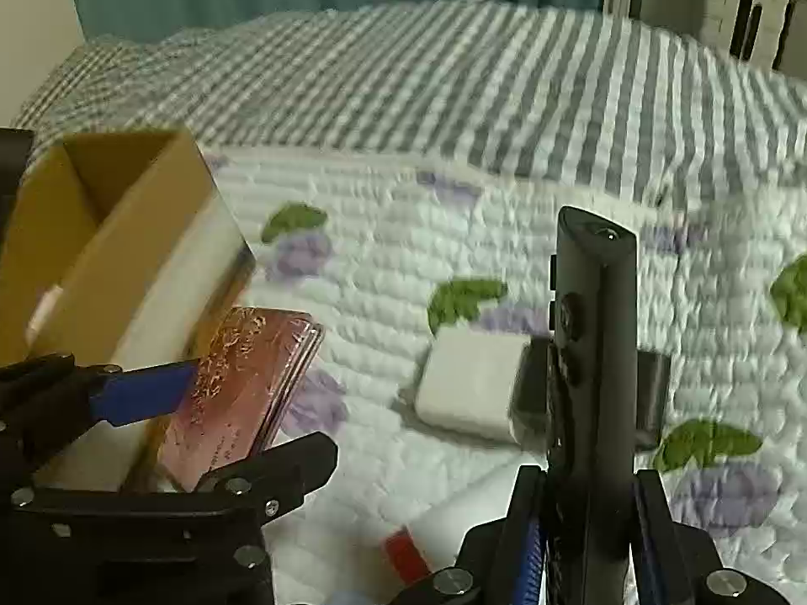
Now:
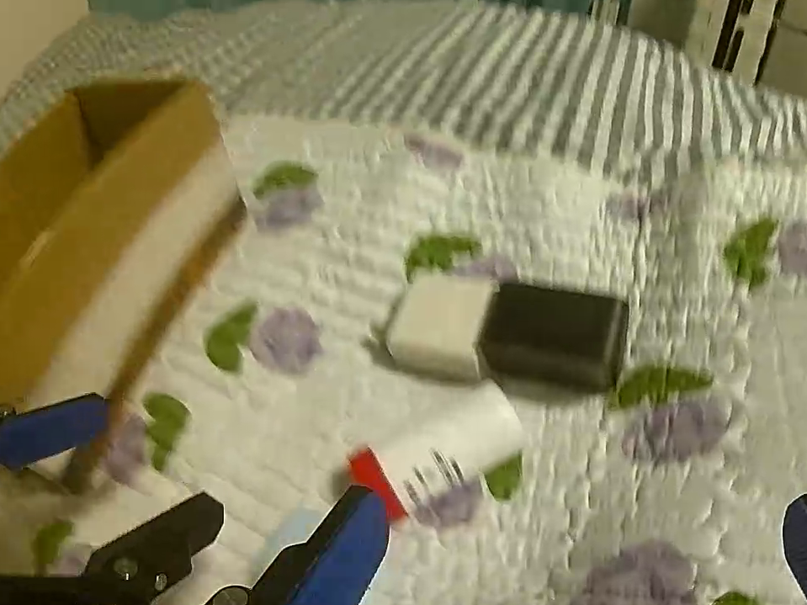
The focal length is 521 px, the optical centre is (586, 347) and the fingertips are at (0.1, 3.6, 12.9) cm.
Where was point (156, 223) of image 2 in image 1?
[163, 279]
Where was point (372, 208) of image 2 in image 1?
[386, 251]
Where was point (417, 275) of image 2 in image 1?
[442, 328]
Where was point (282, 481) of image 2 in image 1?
[319, 562]
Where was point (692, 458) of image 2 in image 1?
[742, 532]
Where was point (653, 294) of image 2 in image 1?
[695, 338]
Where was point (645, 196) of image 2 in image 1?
[681, 223]
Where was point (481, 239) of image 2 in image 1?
[507, 282]
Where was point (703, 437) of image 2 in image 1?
[754, 508]
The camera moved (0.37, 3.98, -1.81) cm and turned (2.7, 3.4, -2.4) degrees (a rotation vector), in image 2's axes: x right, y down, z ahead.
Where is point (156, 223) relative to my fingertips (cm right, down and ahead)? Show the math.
Same point in image 1: (163, 279)
Lens distortion: too large to triangulate
Depth ≈ 20.1 cm
Right of the camera ≈ -23.0 cm
Down from the camera ≈ -6.7 cm
Offset = (right, down, depth) - fingertips = (-23.0, -6.7, 20.1) - (0.1, 3.6, 12.9) = (-23.1, -10.3, 7.2) cm
Between the fingers? no
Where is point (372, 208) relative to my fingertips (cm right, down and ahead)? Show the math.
Same point in image 1: (386, 251)
Lens distortion: too large to triangulate
Depth ≈ 29.3 cm
Right of the camera ≈ -13.2 cm
Down from the camera ≈ -8.6 cm
Offset = (right, down, depth) - fingertips = (-13.2, -8.6, 29.3) - (0.1, 3.6, 12.9) = (-13.3, -12.2, 16.4) cm
Between the fingers? no
